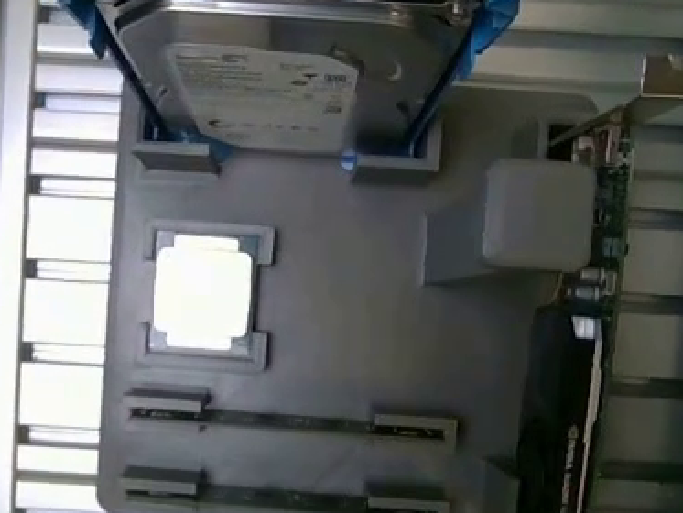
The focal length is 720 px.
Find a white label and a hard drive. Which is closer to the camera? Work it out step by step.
White label: pixel (260, 77), depth ≈ 22.9 cm
Hard drive: pixel (407, 43), depth ≈ 19.5 cm
Compare the depths: 19.5 < 22.9
Closer to the camera: hard drive
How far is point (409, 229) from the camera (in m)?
0.326
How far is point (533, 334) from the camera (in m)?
0.294
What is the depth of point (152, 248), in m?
0.323
